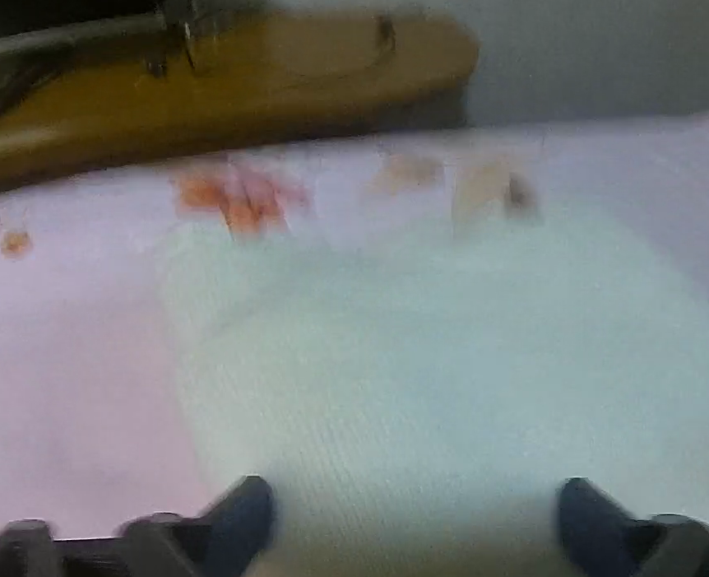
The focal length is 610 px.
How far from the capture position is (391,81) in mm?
722

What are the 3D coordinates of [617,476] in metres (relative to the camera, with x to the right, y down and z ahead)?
(0.077, 0.055, 0.164)

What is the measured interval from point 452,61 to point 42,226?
662mm

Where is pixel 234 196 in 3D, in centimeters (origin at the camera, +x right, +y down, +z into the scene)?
(-6.6, -5.0, 32.9)

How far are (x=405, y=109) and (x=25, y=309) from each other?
0.555 meters

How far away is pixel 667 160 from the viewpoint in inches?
17.56

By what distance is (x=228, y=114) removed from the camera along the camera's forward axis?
60.8 cm

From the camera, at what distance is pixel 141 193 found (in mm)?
325

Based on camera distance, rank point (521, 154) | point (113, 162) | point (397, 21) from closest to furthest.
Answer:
point (521, 154) < point (113, 162) < point (397, 21)

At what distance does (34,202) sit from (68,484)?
0.191 metres

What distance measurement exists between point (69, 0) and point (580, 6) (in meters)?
0.981

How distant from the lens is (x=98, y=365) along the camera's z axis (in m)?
0.223

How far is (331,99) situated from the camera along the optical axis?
2.156 ft

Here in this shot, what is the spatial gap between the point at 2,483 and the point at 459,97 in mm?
1145

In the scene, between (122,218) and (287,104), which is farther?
(287,104)

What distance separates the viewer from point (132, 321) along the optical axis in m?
0.245

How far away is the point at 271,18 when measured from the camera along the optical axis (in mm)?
888

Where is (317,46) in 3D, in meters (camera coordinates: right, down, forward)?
(-0.055, -0.331, 0.797)

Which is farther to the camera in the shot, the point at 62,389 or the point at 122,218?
the point at 122,218

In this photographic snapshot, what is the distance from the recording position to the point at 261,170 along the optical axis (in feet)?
1.162

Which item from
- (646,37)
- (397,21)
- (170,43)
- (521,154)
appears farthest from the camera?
(646,37)

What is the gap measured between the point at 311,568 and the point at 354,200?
0.760 feet

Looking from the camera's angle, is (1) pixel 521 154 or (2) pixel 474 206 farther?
(1) pixel 521 154
